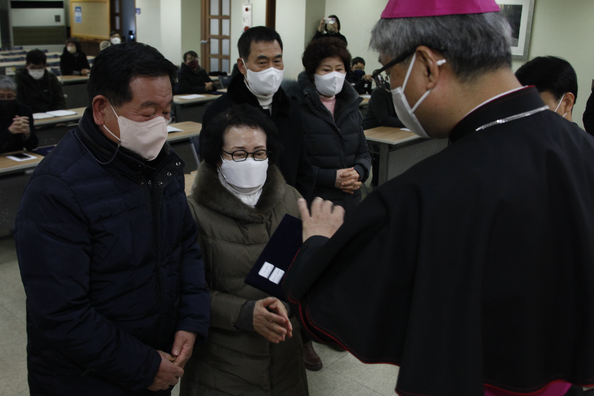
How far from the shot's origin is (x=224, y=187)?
185 cm

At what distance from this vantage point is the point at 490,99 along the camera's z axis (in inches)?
34.6

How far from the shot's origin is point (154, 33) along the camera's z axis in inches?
608

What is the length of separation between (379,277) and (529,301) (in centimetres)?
23

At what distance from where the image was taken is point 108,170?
4.64 ft

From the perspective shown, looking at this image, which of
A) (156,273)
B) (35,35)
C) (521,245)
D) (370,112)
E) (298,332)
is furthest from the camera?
(35,35)

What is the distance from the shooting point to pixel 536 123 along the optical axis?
2.85 ft

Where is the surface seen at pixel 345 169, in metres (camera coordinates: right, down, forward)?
(0.27, -0.16, 3.01)

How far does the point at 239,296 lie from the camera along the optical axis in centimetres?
180

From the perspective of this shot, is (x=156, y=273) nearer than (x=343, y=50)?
Yes

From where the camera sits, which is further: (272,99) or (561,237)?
(272,99)

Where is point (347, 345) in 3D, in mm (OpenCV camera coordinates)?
(82, 241, 879)

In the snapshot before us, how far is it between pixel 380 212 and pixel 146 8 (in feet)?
53.7

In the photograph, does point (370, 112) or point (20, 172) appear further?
point (370, 112)

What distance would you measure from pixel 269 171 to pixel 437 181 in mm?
1185

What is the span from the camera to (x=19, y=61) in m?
12.9

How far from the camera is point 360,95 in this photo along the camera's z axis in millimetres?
6917

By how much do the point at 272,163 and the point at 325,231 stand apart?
3.09 feet

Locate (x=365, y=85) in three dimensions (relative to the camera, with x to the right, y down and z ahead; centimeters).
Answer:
(98, -162, 770)

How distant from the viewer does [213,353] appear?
1.79 metres

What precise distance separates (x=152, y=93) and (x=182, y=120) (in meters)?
6.38

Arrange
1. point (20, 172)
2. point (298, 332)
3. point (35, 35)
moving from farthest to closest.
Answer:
1. point (35, 35)
2. point (20, 172)
3. point (298, 332)

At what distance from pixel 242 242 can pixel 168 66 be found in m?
0.65
